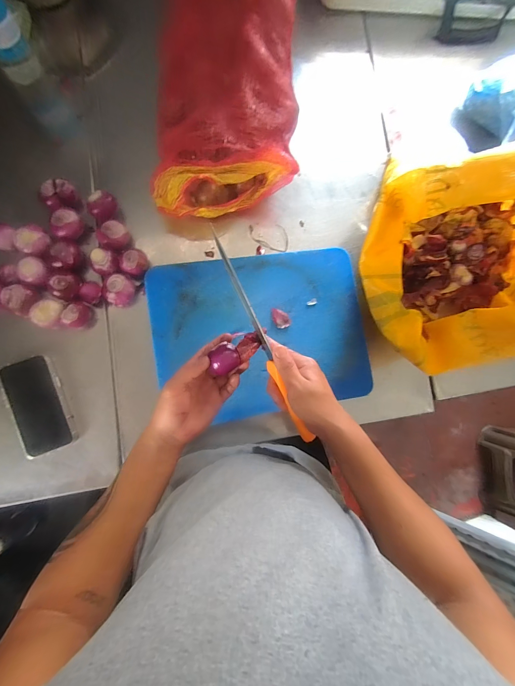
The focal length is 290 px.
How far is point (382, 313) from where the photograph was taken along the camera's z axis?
44.3 centimetres

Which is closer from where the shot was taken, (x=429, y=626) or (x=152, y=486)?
(x=429, y=626)

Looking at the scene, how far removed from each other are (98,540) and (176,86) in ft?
2.325

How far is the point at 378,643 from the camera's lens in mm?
171

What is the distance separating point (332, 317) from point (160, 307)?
0.319m

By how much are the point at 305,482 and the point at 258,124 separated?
0.557 metres

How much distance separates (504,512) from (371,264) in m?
1.684

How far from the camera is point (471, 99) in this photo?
2.119 ft

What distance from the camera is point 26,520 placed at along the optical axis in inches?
30.41

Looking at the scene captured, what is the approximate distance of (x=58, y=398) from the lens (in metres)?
0.492

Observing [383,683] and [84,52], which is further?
[84,52]

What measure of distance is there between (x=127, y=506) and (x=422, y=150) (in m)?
0.828

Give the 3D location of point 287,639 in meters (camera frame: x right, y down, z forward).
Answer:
(0.018, 0.177, 0.174)

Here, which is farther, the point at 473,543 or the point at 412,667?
the point at 473,543

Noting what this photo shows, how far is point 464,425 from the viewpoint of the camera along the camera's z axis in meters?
1.532

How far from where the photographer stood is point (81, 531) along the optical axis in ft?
1.114

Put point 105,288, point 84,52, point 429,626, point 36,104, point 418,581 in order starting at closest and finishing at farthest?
point 429,626 < point 418,581 < point 105,288 < point 36,104 < point 84,52

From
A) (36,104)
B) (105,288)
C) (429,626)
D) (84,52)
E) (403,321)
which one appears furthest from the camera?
(84,52)

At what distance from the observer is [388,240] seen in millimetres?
448

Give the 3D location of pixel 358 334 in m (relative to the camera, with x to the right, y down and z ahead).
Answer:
(0.194, -0.017, 0.557)

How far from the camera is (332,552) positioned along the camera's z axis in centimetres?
25.0

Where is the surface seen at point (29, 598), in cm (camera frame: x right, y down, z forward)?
(-23.8, 26.7, 30.4)

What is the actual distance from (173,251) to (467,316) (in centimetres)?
51.2
